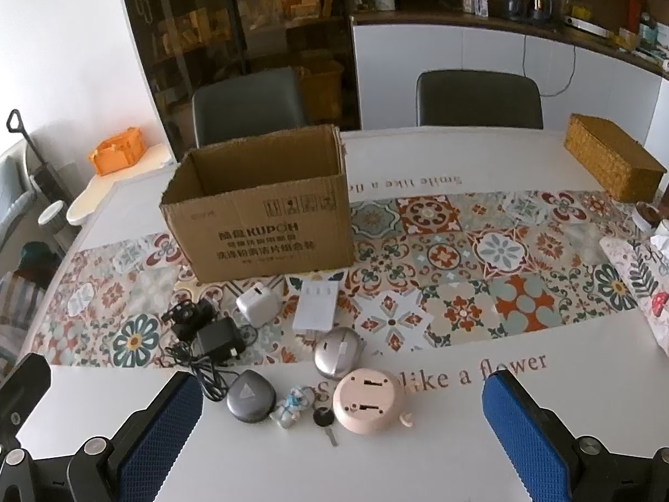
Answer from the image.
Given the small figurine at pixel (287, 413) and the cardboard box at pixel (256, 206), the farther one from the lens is the cardboard box.
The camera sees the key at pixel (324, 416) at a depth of 0.33 m.
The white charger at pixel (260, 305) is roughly 0.05 m across.
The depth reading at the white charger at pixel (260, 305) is 0.40 m.
